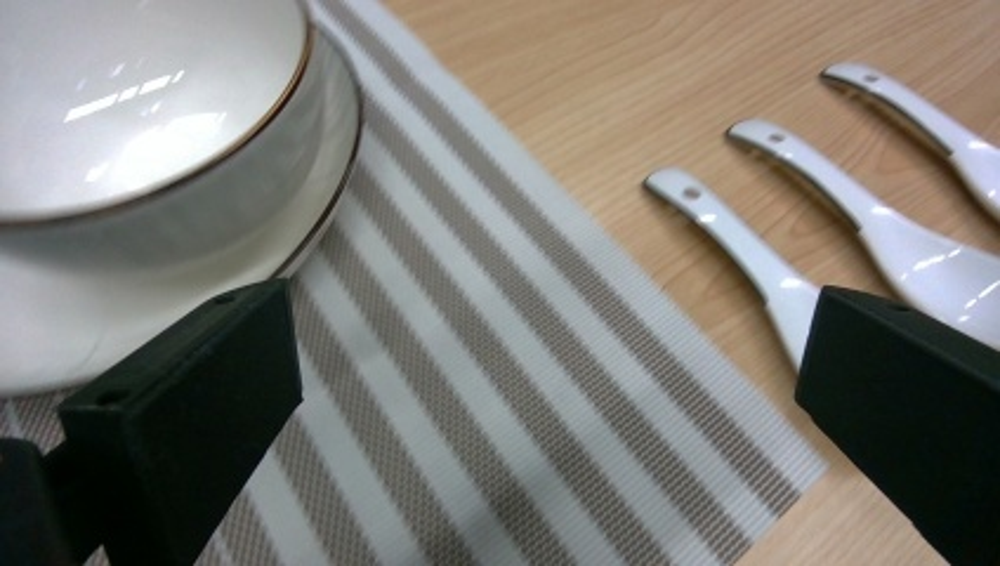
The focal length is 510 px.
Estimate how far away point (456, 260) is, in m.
0.19
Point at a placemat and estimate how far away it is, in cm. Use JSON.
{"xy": [529, 425], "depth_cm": 16.5}
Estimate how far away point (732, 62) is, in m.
0.25
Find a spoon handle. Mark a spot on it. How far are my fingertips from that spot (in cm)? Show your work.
Where the fingertips would meet: at (543, 317), depth ≈ 11.4 cm
Spoon handle: at (758, 135), depth ≈ 21.8 cm
Forward = object depth − fingertip depth = 21.8 − 11.4 = 10.4 cm
Right of the fingertips ≈ 10.1 cm
Down from the fingertips ≈ -7.1 cm
Distance = √(forward² + right² + down²) = √(10.4² + 10.1² + (-7.1)²) = 16.1 cm
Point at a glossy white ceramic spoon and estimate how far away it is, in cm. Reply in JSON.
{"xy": [788, 293], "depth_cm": 17.7}
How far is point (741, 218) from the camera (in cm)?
20.7
